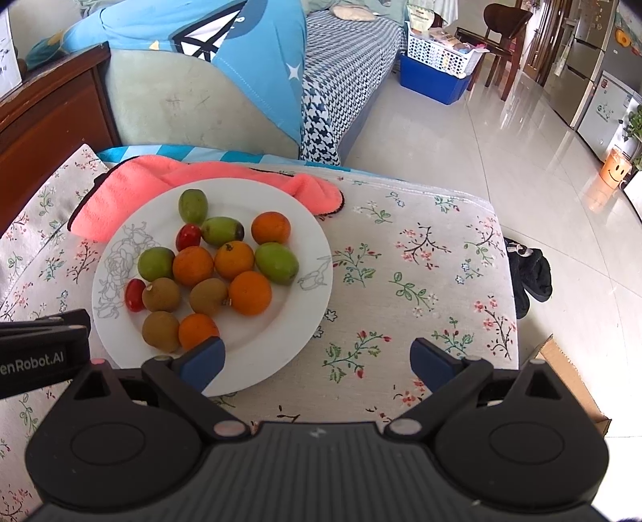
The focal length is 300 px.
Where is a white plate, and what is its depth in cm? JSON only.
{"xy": [261, 343], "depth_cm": 19.9}
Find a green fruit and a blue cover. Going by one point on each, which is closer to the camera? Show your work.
Green fruit: at (277, 263), depth ~ 21.4 cm
Blue cover: at (259, 55), depth ~ 26.2 cm
Compare the depths: 21.4 < 26.2
Answer: green fruit
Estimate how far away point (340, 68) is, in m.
0.536
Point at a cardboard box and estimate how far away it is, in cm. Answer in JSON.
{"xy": [547, 350], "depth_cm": 48.3}
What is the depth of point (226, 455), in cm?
4.7
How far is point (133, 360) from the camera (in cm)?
17.8
